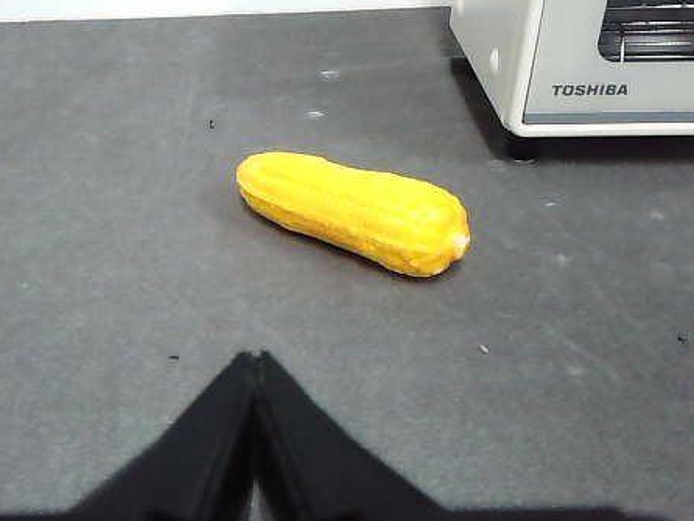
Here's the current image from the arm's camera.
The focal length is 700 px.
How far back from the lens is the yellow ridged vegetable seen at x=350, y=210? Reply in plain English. Along the camera's viewing axis, the yellow ridged vegetable seen at x=350, y=210 is 13.6 inches out.
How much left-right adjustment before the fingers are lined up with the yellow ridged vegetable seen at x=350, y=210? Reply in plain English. To line the gripper up with the yellow ridged vegetable seen at x=350, y=210, it needs to move 1.8 inches to the right.
